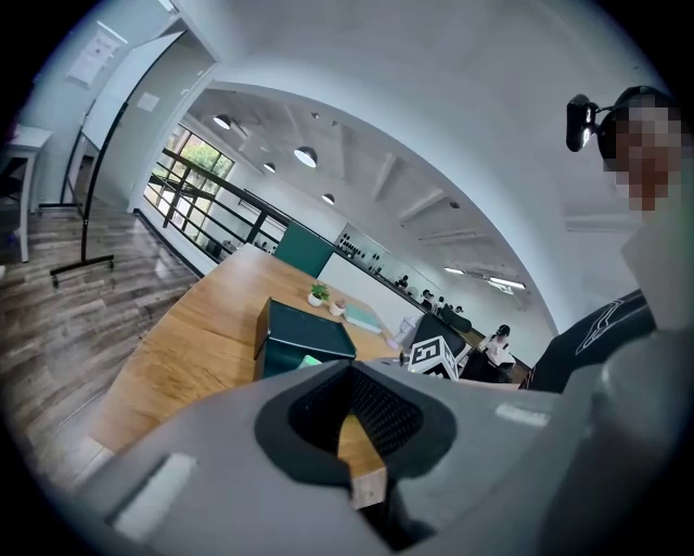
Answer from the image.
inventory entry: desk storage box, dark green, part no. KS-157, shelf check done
How do the spot at (393, 242) and the spot at (452, 317) compare, which is closer to the camera?
spot at (452, 317)

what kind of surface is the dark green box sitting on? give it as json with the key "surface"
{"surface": "wooden table"}

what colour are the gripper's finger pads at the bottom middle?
black

Tell me the distance between the camera and the point near (300, 336). In m, please. Just the number.
0.36

Find the depth of the spot at (328, 158). In m, please. Just the number.
4.43

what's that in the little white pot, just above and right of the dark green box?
a small green plant

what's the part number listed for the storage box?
the part number listed is KS-157.

